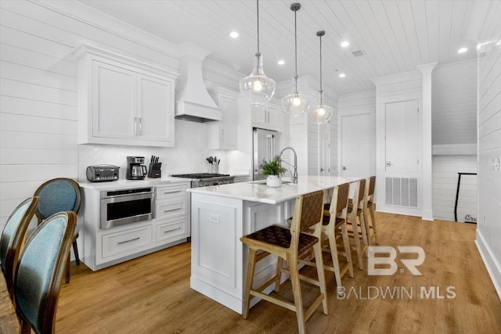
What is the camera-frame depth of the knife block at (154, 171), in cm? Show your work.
Edge pixels: (154, 163), (154, 178)
Actual size parallel to the image plane ~ 22.4 cm
Apparent size = 178 - 163 = 15 px
Focal length ~ 250 px
Distance from the camera = focal length * actual size / apparent size = 250 * 22.4 / 15 = 373.3 cm
